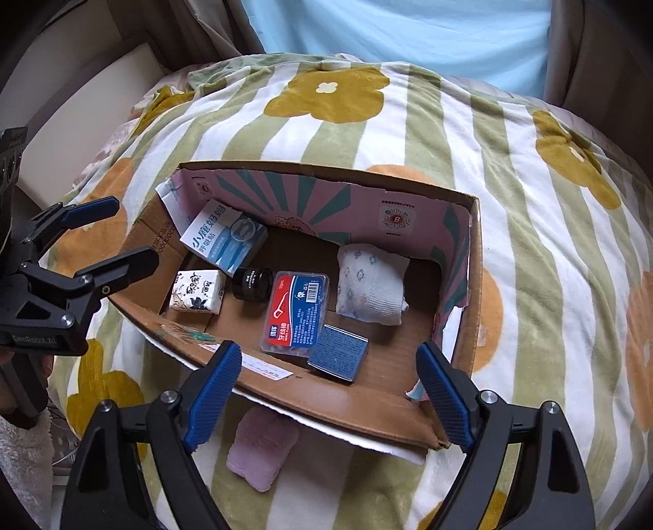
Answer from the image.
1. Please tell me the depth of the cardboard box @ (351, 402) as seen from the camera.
The camera is 13.8 cm from the cardboard box @ (351, 402).
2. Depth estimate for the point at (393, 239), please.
I'd say 22.6 cm.
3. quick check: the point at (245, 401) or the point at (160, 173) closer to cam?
The point at (245, 401) is closer to the camera.
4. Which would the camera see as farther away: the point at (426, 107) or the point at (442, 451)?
The point at (426, 107) is further away.
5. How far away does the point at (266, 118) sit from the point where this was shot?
Looks like 38.8 cm.
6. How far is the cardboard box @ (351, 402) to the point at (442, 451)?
Just about 13.1 cm.
